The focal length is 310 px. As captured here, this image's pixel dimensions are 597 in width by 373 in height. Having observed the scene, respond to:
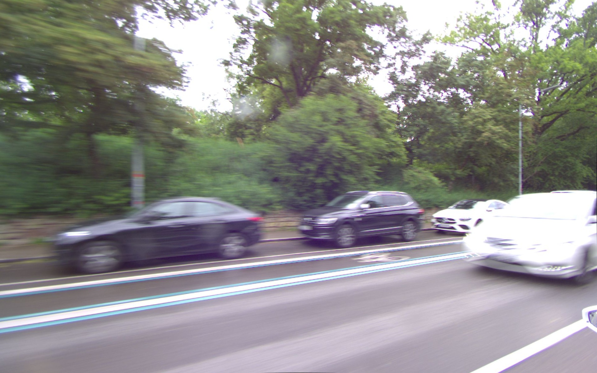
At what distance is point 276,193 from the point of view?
40.8 feet

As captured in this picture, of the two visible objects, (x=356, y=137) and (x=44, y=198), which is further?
(x=356, y=137)

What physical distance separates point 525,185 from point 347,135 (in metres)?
23.9

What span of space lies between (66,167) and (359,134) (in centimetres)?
1084

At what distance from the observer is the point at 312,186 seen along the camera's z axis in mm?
13010

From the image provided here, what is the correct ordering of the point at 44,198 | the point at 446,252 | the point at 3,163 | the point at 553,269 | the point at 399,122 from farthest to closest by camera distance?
the point at 399,122
the point at 3,163
the point at 44,198
the point at 446,252
the point at 553,269

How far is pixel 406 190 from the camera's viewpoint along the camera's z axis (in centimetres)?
1725

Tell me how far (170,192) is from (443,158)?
62.9ft

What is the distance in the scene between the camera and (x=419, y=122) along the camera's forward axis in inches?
769

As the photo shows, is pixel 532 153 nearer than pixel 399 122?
No

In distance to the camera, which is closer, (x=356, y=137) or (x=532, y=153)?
(x=356, y=137)

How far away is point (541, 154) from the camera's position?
2618 centimetres

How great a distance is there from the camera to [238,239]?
7460mm

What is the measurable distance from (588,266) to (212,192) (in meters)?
10.4

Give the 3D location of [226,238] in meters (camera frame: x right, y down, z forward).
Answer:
(-1.77, 1.13, 7.24)

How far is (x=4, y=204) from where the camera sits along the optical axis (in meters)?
8.28

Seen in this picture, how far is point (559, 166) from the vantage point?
85.3 ft

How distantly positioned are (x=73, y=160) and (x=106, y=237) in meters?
7.54

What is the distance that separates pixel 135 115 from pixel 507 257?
33.6 ft

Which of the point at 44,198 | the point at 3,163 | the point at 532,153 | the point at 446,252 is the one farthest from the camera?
the point at 532,153

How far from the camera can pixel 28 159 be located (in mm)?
10284

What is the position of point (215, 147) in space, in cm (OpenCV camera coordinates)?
(-430, -200, 1539)

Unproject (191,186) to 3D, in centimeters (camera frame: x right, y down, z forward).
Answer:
(-390, -10, 1092)
